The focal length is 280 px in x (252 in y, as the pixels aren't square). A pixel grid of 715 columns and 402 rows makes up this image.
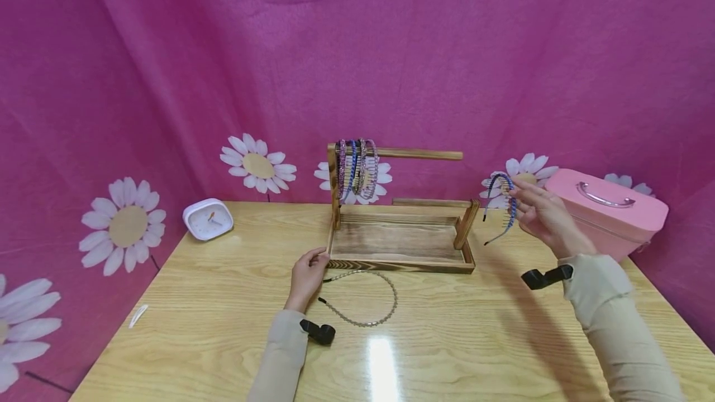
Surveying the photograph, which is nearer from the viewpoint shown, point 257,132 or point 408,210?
point 257,132

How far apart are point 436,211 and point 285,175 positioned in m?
0.380

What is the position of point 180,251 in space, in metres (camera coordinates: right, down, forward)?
(-0.384, 0.124, 0.623)

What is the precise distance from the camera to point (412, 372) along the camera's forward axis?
43.4 cm

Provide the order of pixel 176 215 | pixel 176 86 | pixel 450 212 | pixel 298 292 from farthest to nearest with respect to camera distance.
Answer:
pixel 450 212, pixel 176 215, pixel 176 86, pixel 298 292

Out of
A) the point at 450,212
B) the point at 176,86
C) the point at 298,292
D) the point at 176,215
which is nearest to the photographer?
the point at 298,292

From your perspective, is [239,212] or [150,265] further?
[239,212]

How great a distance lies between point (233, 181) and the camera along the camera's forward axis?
69.9 cm

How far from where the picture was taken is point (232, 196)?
2.389 ft

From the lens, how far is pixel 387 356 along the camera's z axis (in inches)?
17.76

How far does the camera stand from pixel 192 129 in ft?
1.964

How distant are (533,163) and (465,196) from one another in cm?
16.6

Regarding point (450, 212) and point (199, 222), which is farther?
point (450, 212)

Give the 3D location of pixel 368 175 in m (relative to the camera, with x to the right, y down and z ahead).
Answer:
(0.027, -0.051, 0.495)

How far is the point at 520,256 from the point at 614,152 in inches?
12.37

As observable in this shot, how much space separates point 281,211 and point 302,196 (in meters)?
0.069

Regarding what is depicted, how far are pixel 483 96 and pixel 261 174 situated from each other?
1.686 feet

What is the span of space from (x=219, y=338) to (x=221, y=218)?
279 mm

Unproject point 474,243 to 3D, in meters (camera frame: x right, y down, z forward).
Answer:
(0.278, 0.106, 0.641)

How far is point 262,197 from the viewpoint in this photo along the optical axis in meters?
0.740

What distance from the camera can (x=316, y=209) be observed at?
0.737 m

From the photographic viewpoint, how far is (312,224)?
2.260 ft

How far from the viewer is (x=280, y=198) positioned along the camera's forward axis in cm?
73.8
